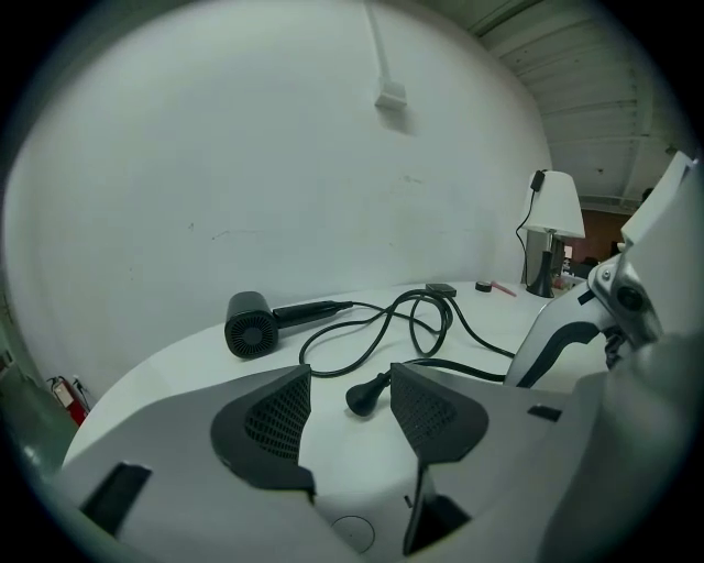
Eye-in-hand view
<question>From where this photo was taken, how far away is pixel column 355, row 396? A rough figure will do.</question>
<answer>121 millimetres</answer>
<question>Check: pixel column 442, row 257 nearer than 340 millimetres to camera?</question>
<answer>No</answer>
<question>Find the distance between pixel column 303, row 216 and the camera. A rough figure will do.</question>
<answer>367 millimetres</answer>
